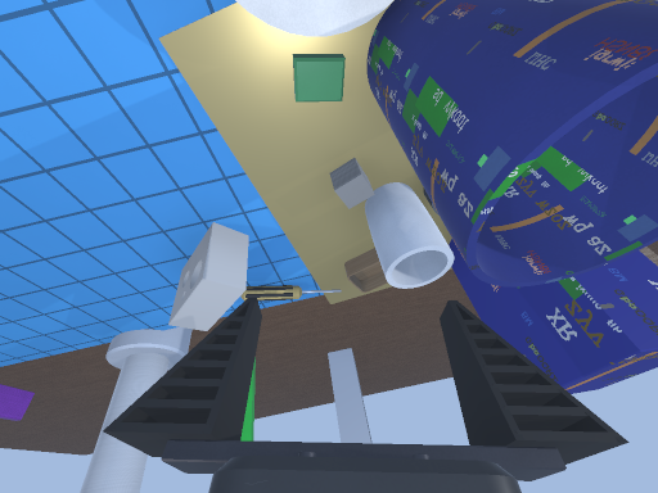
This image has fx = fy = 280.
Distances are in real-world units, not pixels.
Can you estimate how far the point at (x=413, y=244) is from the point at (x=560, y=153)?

Approx. 9 centimeters

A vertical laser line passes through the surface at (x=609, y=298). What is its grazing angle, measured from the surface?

Approx. 0 deg

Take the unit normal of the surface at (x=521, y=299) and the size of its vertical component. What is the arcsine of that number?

Approx. 0 deg

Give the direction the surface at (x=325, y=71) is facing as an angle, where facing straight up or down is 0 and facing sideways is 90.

Approx. 0 deg

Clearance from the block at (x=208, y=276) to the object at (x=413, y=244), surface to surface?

Approx. 10 centimeters

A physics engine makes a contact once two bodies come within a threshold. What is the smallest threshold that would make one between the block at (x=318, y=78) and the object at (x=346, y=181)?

Approx. 5 centimeters

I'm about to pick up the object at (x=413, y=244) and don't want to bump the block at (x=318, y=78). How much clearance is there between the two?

Approx. 8 centimeters

